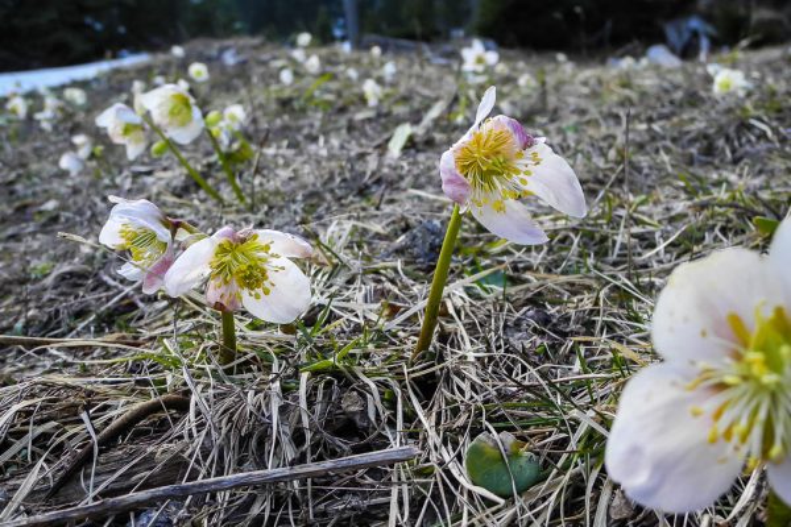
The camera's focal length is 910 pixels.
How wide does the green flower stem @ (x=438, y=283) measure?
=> 0.2 in
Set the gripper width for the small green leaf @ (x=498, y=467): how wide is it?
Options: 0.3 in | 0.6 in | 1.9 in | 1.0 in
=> 1.0 in
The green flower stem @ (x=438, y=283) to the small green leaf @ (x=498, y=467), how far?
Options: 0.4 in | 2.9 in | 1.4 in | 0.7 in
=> 2.9 in
